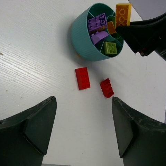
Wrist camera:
**Identify whichever of pixel (131, 67) and the round teal bowl at (82, 43) lies farther from the camera.**
pixel (131, 67)

**Identify whichever of the orange-yellow brick at (123, 14) and pixel (122, 59) lies farther from the camera.**
pixel (122, 59)

**Identify whichever of pixel (111, 153) and pixel (56, 72) lies farther from the camera.**
pixel (111, 153)

